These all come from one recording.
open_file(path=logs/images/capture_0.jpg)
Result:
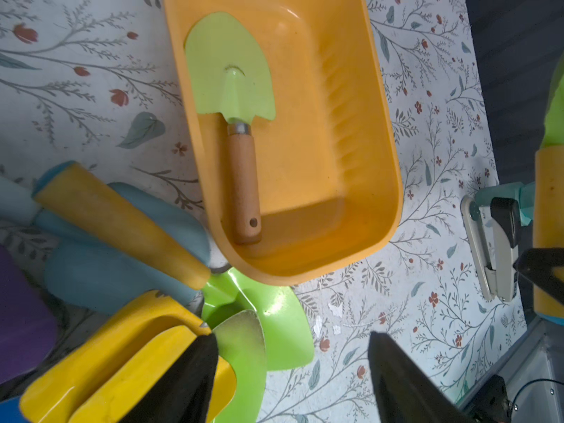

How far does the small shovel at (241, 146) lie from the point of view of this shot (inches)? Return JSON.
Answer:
{"result_in": 7.1}
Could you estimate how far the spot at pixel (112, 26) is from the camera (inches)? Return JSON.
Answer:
{"result_in": 6.8}
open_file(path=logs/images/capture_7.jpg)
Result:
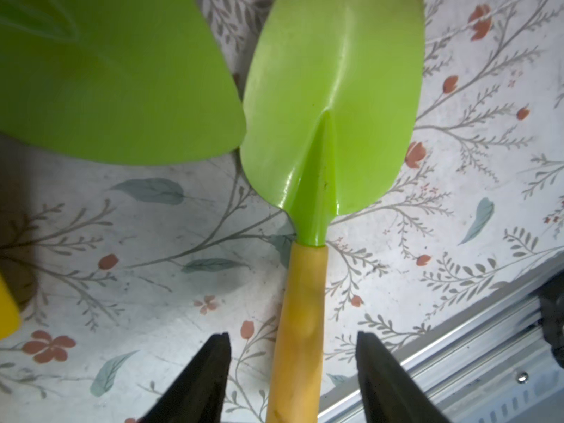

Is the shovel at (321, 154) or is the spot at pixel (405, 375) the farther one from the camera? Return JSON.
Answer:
{"result": "shovel at (321, 154)"}
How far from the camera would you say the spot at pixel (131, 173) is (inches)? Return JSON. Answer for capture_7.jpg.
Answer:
{"result_in": 3.6}
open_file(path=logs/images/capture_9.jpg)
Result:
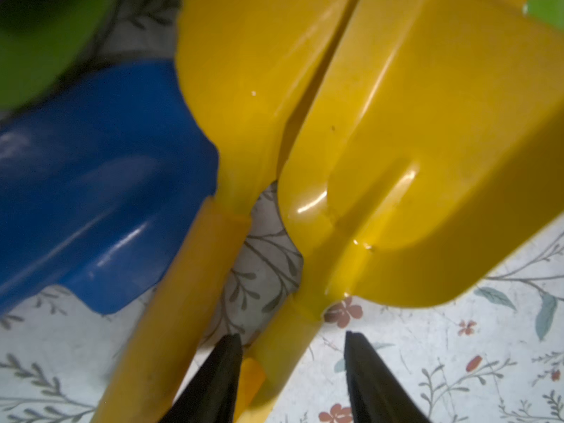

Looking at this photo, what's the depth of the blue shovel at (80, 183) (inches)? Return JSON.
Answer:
{"result_in": 2.8}
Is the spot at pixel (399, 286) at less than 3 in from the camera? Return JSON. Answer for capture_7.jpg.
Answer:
{"result": false}
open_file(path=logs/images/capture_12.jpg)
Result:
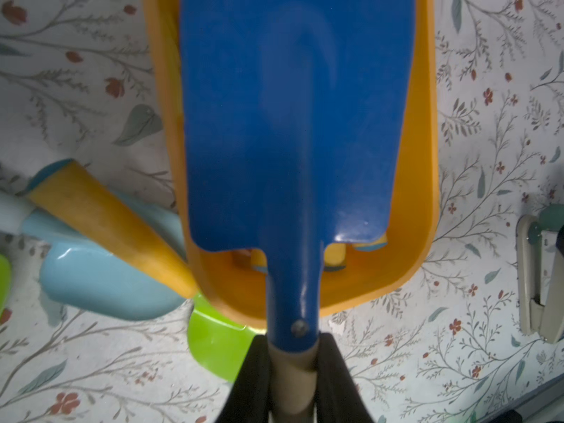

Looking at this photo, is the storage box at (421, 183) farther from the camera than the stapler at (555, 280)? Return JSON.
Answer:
{"result": false}
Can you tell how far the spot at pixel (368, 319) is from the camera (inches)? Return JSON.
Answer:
{"result_in": 9.0}
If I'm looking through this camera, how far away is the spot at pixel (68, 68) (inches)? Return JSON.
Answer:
{"result_in": 5.8}
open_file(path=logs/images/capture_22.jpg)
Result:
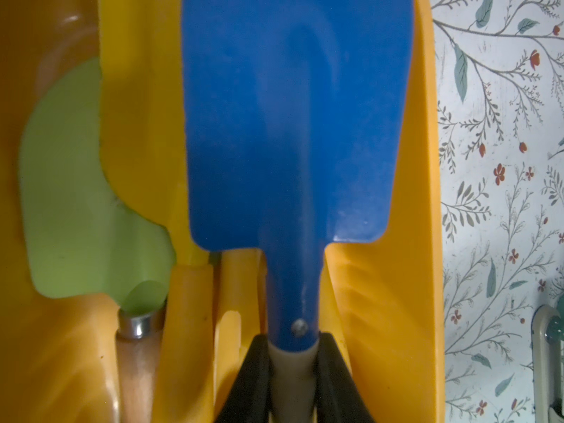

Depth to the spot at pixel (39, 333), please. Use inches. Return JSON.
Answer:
{"result_in": 3.7}
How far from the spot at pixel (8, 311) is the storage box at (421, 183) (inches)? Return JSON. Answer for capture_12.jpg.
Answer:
{"result_in": 10.8}
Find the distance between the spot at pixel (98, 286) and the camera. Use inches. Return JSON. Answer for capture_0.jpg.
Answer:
{"result_in": 5.9}
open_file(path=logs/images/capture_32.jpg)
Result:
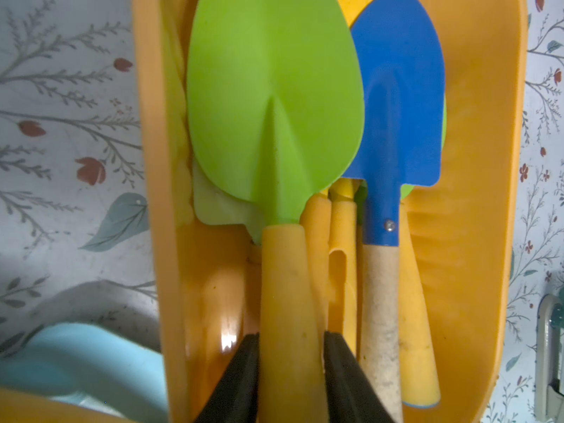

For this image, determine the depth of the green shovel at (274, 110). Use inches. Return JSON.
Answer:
{"result_in": 3.6}
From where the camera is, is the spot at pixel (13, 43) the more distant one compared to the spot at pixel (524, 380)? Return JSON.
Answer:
{"result": false}
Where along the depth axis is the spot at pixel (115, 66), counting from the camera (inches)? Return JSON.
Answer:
{"result_in": 4.3}
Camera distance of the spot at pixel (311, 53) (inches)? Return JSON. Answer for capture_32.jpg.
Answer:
{"result_in": 3.6}
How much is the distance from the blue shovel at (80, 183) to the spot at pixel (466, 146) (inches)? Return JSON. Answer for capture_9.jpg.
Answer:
{"result_in": 4.4}
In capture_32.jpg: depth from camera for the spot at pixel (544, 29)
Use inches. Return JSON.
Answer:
{"result_in": 8.7}
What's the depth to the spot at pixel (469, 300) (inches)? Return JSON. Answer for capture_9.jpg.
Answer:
{"result_in": 4.3}
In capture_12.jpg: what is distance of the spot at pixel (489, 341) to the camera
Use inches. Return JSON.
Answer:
{"result_in": 11.5}
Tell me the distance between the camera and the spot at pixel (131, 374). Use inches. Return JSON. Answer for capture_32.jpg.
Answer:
{"result_in": 4.4}
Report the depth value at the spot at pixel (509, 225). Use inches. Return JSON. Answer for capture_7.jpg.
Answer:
{"result_in": 5.3}
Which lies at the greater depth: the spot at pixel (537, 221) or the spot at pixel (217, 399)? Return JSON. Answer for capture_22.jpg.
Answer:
{"result": "spot at pixel (537, 221)"}
